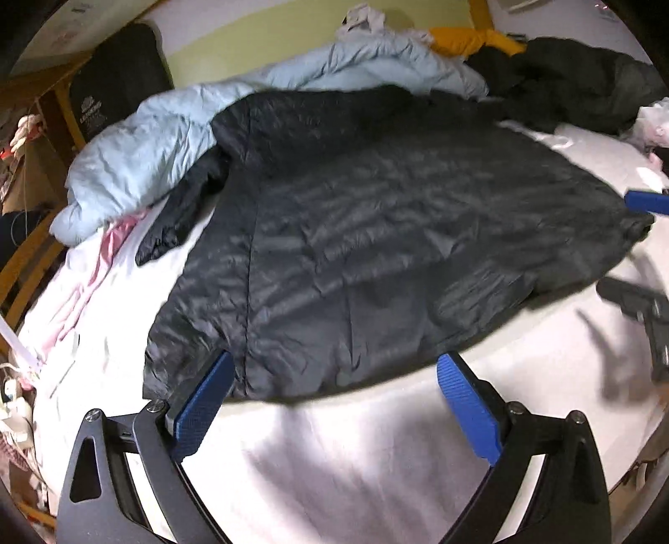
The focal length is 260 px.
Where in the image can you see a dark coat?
(586, 84)

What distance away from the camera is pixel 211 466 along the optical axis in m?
0.115

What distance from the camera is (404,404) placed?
11.8 centimetres

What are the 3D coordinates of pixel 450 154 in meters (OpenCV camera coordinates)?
(0.146, -0.155, 0.268)

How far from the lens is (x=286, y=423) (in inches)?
5.09

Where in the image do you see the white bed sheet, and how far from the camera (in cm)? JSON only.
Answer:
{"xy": [356, 451], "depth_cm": 10.9}

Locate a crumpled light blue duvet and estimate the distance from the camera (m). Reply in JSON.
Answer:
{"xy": [175, 142], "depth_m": 0.548}

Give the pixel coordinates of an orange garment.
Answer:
(468, 40)

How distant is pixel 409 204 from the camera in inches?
8.40

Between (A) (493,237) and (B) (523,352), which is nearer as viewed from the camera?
(B) (523,352)

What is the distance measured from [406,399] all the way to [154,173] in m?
0.765

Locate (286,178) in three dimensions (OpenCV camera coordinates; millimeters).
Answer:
(-69, -150, 358)

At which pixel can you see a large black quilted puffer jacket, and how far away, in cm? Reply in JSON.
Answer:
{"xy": [376, 234], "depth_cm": 19.6}

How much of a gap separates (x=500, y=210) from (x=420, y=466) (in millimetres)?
192

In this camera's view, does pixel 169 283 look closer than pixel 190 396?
No

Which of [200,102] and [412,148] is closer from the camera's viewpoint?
[412,148]

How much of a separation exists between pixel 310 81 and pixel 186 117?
375mm

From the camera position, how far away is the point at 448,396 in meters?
0.095

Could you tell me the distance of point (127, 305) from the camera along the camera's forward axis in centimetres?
27.7

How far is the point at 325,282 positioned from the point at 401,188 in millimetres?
134

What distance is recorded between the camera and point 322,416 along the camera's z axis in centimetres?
12.7

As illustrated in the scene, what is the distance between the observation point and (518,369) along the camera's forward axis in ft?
0.349
